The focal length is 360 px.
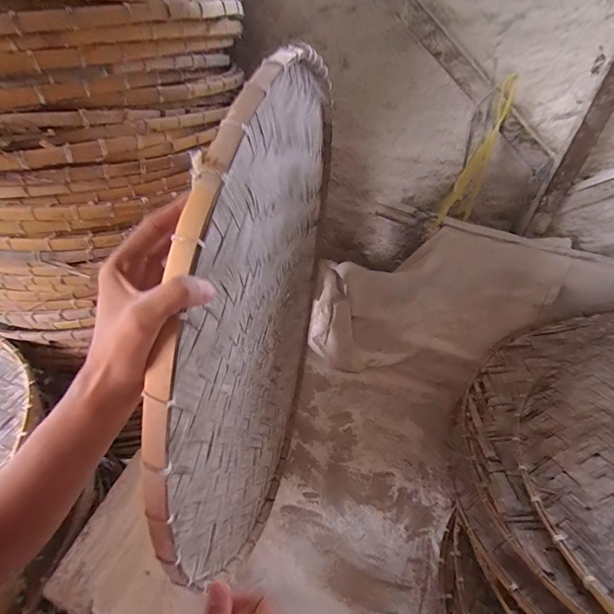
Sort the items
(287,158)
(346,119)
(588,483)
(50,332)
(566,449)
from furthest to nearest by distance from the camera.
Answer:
(346,119) → (50,332) → (566,449) → (588,483) → (287,158)

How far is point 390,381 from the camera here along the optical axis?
39.95 inches

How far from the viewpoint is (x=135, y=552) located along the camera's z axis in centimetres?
58.8

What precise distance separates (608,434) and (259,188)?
2.220ft

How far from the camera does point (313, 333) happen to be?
101.1cm

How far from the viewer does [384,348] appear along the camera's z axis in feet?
3.358

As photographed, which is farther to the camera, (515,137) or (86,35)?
(515,137)

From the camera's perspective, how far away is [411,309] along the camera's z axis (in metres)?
1.015

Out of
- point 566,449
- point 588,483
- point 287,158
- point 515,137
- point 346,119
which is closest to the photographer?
point 287,158

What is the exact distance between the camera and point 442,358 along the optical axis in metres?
1.010

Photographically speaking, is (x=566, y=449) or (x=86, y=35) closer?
(x=86, y=35)

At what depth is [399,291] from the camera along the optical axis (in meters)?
1.012

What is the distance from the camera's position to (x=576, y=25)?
0.780 meters

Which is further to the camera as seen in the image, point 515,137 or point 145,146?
point 515,137

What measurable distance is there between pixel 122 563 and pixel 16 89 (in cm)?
69.3

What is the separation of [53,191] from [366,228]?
0.854m

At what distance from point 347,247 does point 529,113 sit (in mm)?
629

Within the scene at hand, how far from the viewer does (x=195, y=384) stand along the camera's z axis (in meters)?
0.310

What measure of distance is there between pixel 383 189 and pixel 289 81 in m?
0.745

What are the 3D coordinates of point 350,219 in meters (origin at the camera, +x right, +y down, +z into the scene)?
(0.141, -0.281, 1.172)

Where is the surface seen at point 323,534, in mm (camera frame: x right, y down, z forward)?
(32, 430, 688)

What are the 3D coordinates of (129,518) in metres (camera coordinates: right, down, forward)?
(-0.281, 0.336, 0.576)

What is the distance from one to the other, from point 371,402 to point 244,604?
65.9cm
